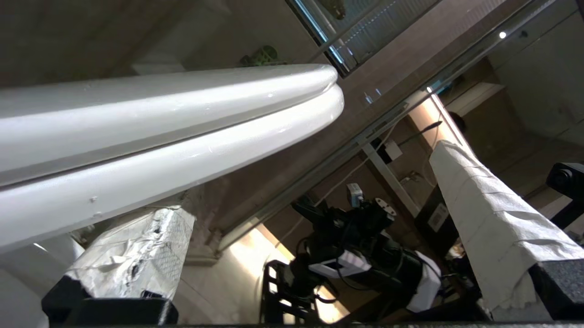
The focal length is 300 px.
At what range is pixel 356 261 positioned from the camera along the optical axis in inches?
24.21

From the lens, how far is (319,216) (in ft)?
2.073

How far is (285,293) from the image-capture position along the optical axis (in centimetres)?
68.6
